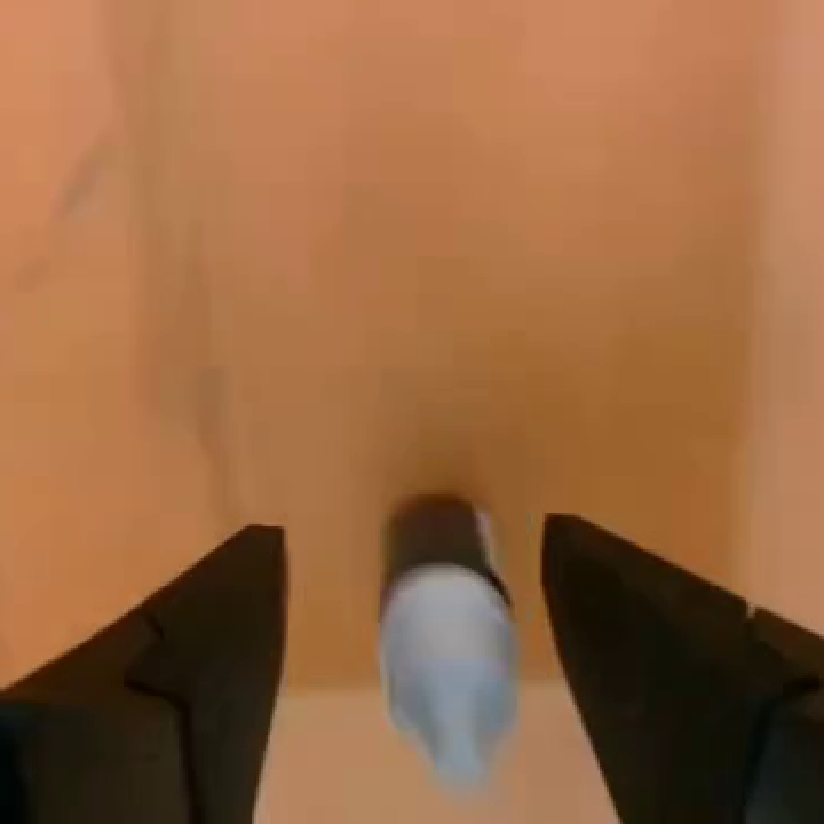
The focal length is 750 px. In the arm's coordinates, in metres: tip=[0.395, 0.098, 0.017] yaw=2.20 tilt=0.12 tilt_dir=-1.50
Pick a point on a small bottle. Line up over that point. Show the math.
Small bottle: at (447, 637)
Going straight down, the gripper lands at: (418, 540)
Gap right in the picture: about 0.003 m
Gap up in the picture: about -0.002 m
Picture right, in the arm's axes = (cos(yaw), sin(yaw)) = (cos(2.20), sin(2.20)) = (-0.589, 0.808)
Picture up, in the arm's axes = (-sin(yaw), cos(yaw)) = (-0.808, -0.589)
Move = gap right * picture right + gap up * picture up = 0.003 * (-0.589, 0.808) + (-0.002) * (-0.808, -0.589) = (0.000, 0.004) m
Goal = tip + move = (0.395, 0.098) + (0.000, 0.004) = (0.395, 0.102) m
Distance to move = sqrt(0.000^2 + 0.004^2) = 0.004 m
Already lined up (within 0.02 m)? 0.004 < 0.02, so yes
